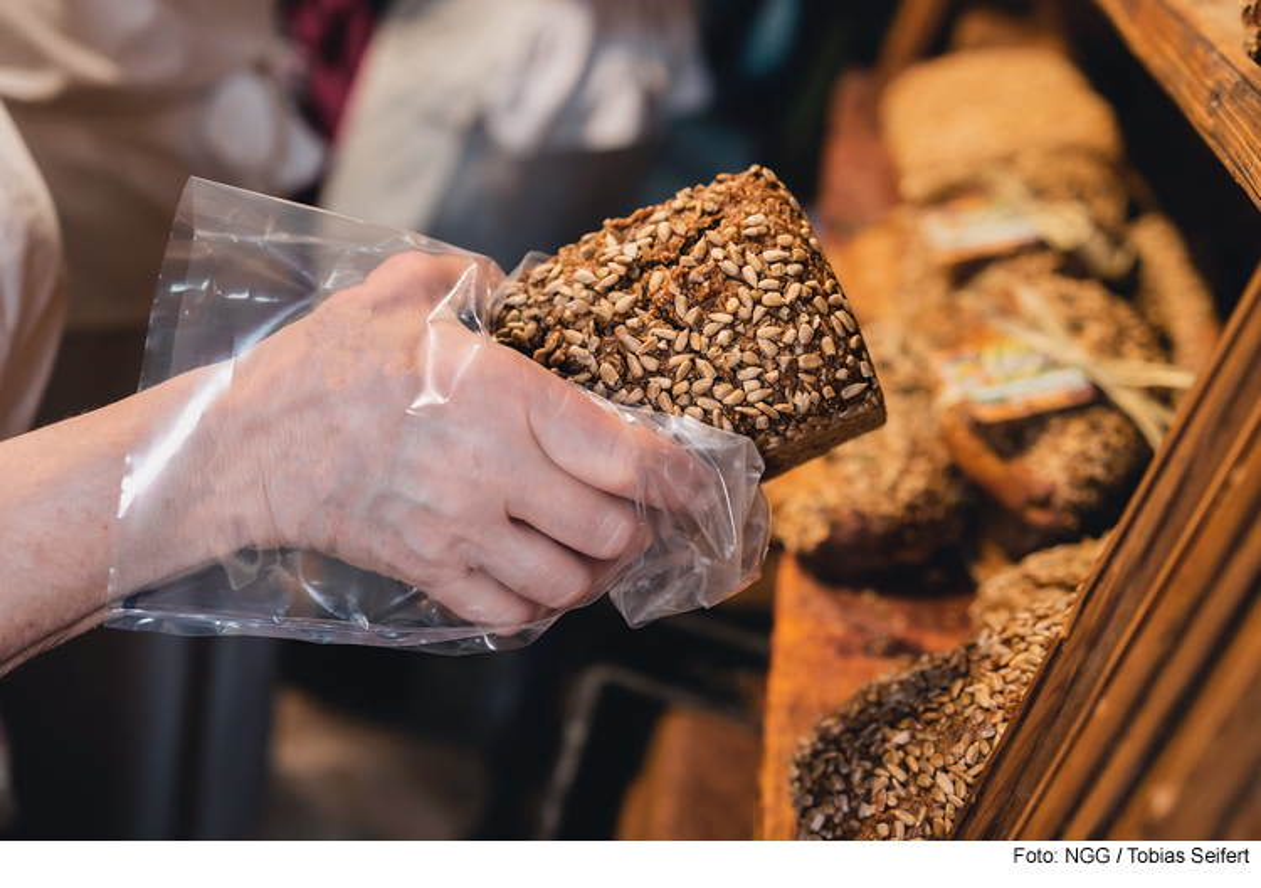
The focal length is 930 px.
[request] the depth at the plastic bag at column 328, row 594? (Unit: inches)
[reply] 11 inches
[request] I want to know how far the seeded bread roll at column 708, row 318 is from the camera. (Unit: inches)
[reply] 11 inches
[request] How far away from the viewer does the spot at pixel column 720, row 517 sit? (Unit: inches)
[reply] 11 inches
